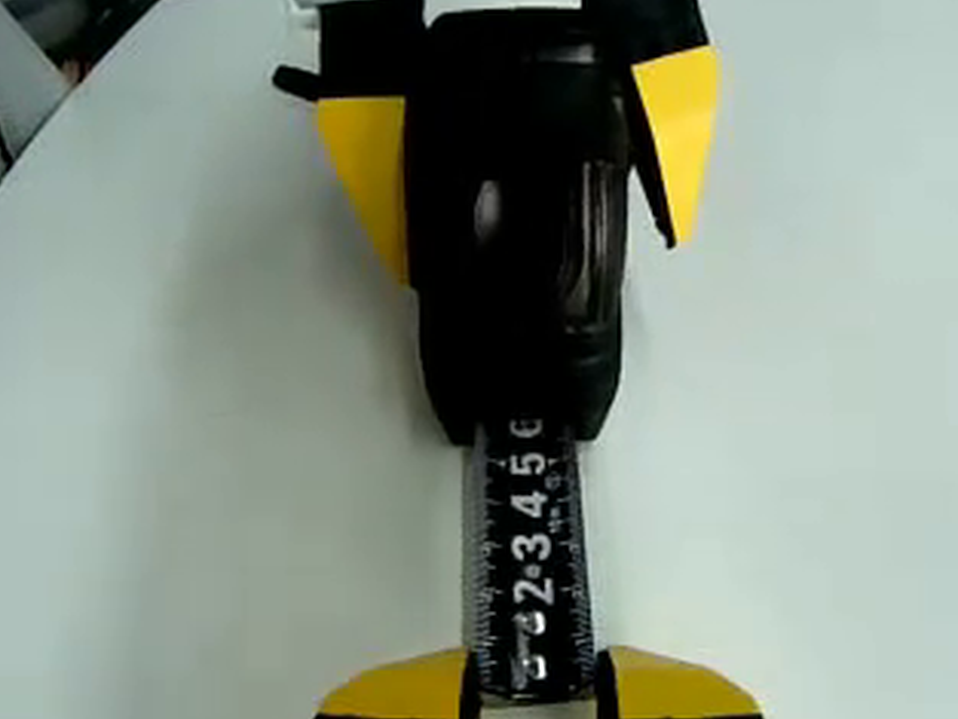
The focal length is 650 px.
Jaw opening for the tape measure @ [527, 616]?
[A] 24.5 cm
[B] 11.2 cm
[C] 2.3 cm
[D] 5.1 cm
[C]
